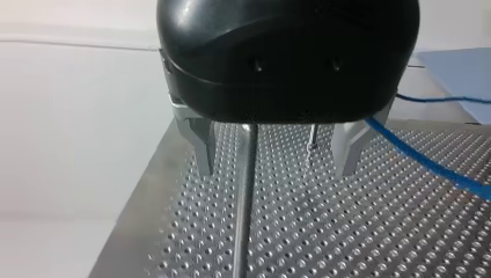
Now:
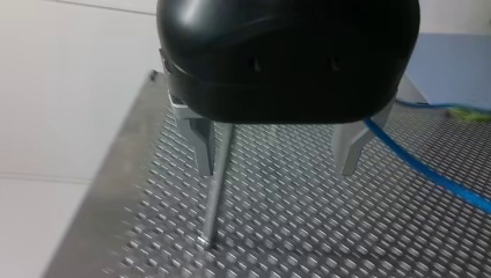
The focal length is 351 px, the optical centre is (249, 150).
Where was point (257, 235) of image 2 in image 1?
[291, 269]
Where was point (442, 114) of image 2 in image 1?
out of view
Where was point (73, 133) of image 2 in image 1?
[115, 168]
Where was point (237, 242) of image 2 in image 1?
[269, 277]
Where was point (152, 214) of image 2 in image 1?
[179, 248]
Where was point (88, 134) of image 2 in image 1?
[129, 169]
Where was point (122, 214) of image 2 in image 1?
[148, 249]
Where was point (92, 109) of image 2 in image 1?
[132, 144]
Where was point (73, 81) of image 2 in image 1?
[114, 118]
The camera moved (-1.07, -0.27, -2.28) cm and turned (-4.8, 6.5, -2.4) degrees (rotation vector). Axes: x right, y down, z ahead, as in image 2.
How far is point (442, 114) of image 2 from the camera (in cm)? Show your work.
In image 1: out of view, so can't triangulate
Depth: about 79.8 cm
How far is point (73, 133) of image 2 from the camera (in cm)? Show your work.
In image 1: (115, 168)
Lens distortion: small
Without the rotation = (115, 168) rotated by (4.8, -6.5, 2.4) degrees = (67, 132)
Parallax in x = 67 - 73 = -6 px, too small to triangulate
Depth: about 127.9 cm
